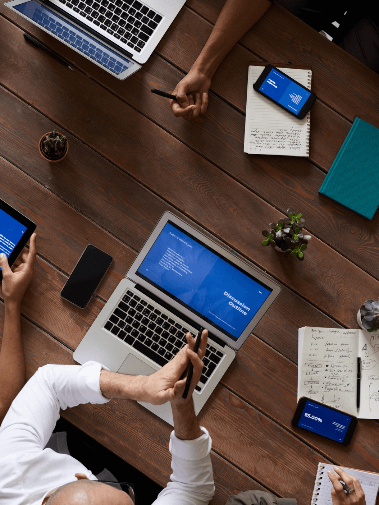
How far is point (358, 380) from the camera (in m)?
1.347
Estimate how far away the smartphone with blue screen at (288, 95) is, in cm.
140.0
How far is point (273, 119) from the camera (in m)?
1.402
